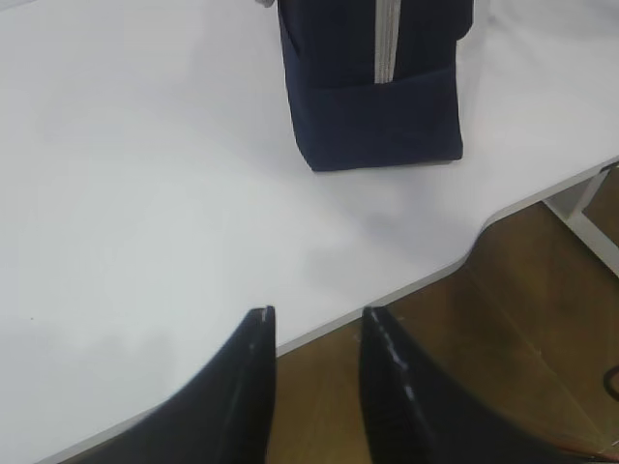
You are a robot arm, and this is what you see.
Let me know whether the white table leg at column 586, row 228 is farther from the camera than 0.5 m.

yes

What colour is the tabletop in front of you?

The tabletop is white.

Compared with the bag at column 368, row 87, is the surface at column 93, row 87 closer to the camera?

no

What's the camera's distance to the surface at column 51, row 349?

0.357 m

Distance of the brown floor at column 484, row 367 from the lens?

1.045 m

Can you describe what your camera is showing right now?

I'm looking down at a white tabletop with a dark fabric item, which looks like a bag, near the top of the view. Brown floor shows beyond the table's edge. The two dark fingers of my gripper reach up from the bottom of the view.

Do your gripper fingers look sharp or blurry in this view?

My gripper fingers look blurry and out of focus.

